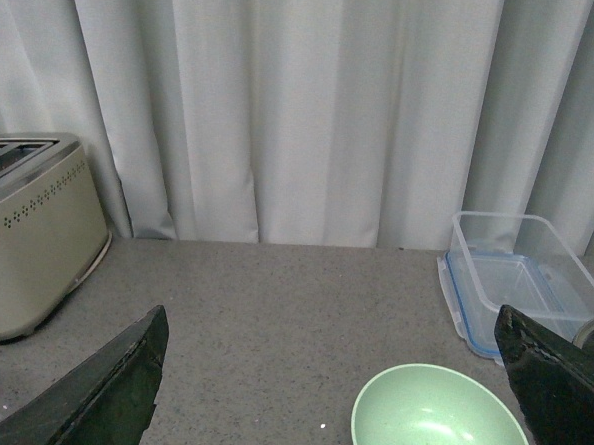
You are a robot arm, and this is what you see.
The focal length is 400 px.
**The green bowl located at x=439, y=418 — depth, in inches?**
Roughly 14.4 inches

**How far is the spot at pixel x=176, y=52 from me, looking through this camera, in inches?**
Roughly 20.4 inches

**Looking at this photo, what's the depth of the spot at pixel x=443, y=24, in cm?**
Roughly 48.1 centimeters

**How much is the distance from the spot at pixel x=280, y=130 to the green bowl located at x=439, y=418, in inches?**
Roughly 15.5 inches

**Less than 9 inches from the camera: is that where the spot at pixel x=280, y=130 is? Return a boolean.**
False

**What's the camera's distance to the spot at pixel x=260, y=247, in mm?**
Roughly 636 millimeters

